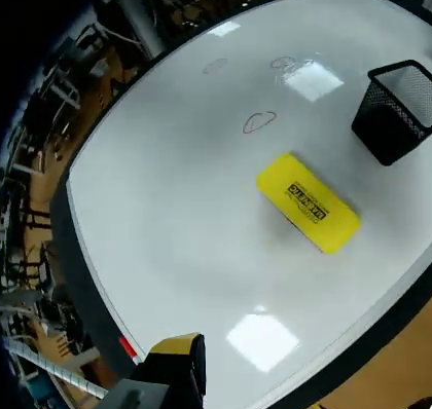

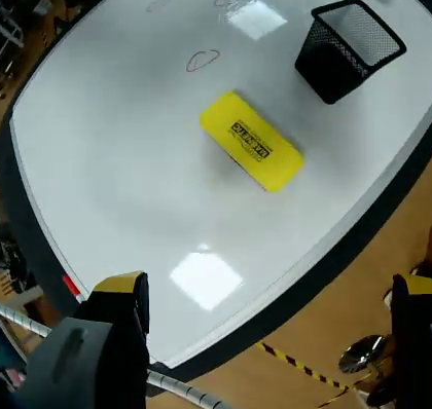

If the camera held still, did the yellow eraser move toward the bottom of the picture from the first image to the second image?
No
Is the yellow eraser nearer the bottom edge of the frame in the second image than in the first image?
No
